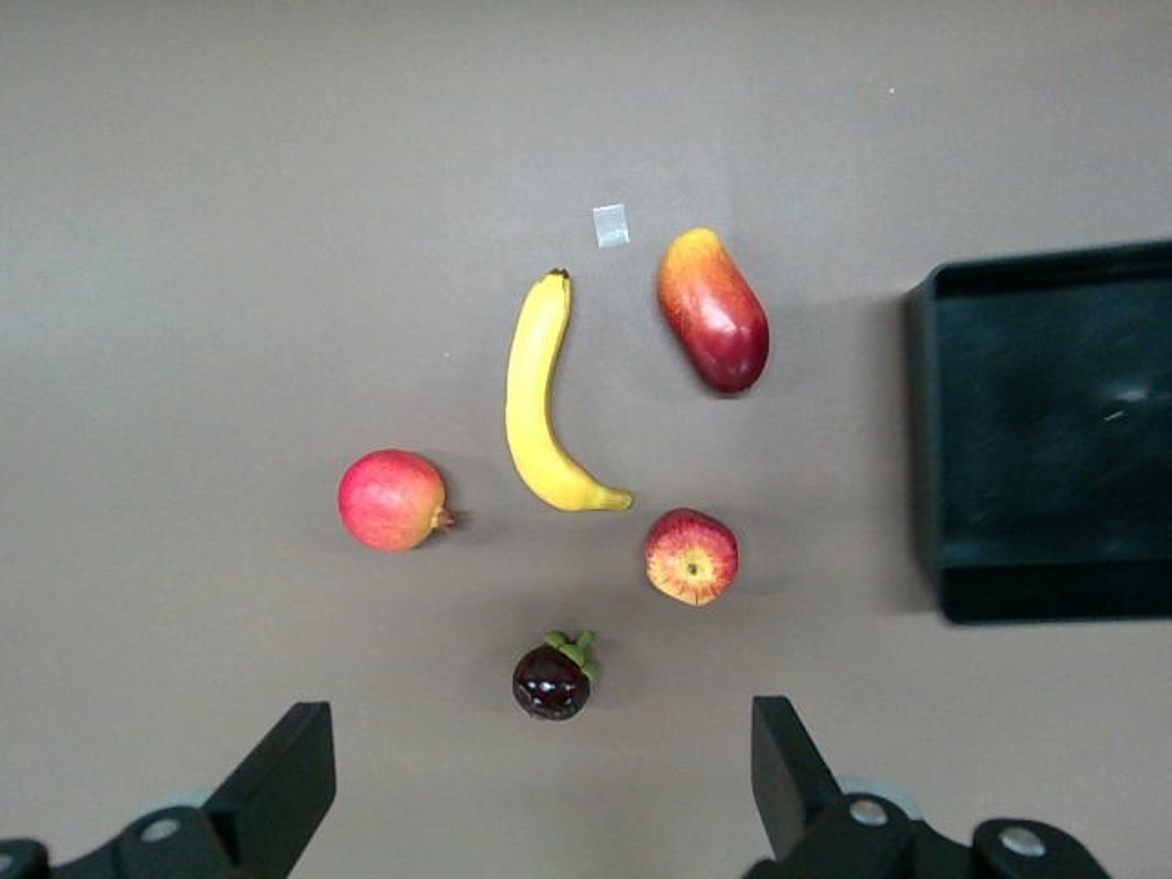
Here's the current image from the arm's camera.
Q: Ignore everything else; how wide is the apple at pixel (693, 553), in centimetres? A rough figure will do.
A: 7 cm
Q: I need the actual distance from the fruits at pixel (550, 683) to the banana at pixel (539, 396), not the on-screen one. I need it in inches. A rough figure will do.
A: 9 in
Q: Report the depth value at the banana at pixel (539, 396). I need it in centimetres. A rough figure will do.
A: 53 cm
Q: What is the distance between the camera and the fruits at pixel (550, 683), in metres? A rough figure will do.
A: 0.54 m
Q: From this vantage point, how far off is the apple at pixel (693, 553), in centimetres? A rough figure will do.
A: 51 cm
